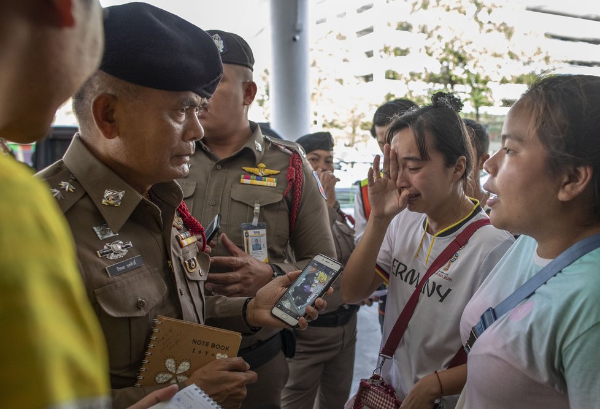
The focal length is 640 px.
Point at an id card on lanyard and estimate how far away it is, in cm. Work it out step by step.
Pixel: (256, 240)
Opposite edges: (250, 223), (263, 262)
Apparent size = √((263 − 250)² + (262 − 223)²) = 41 px
Real size ≈ 9.2 cm
Distance = focal length × real size ÷ apparent size = 640 × 9.2 ÷ 41 = 143.6 cm
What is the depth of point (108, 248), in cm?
101.8
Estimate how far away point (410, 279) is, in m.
1.320
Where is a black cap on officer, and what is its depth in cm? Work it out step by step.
Pixel: (232, 48)
Opposite edges: (207, 30), (253, 65)
Apparent size = √((253 − 207)² + (65 − 30)²) = 58 px
Real size ≈ 13.5 cm
Distance = focal length × real size ÷ apparent size = 640 × 13.5 ÷ 58 = 149.0 cm
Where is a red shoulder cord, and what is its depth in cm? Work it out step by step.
Pixel: (297, 184)
Opposite edges: (291, 235), (296, 151)
Apparent size = √((296 − 291)² + (235 − 151)²) = 84 px
Real size ≈ 19.4 cm
Distance = focal length × real size ÷ apparent size = 640 × 19.4 ÷ 84 = 147.8 cm
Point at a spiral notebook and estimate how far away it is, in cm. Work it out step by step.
Pixel: (183, 351)
Opposite edges: (140, 368), (238, 332)
Apparent size = √((238 − 140)² + (368 − 332)²) = 104 px
Real size ≈ 17.2 cm
Distance = focal length × real size ÷ apparent size = 640 × 17.2 ÷ 104 = 105.8 cm
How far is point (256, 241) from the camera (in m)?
1.432
